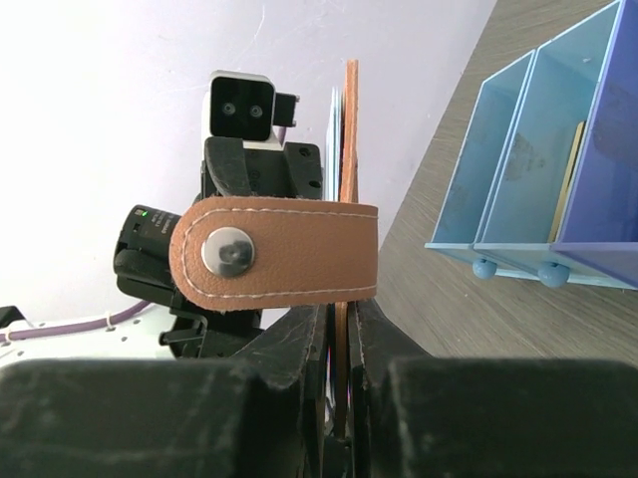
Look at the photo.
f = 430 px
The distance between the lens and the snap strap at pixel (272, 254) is eight centimetres.
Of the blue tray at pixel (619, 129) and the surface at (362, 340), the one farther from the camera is the blue tray at pixel (619, 129).
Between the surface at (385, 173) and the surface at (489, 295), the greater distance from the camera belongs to the surface at (385, 173).
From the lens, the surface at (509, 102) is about thirty-eight centimetres away.
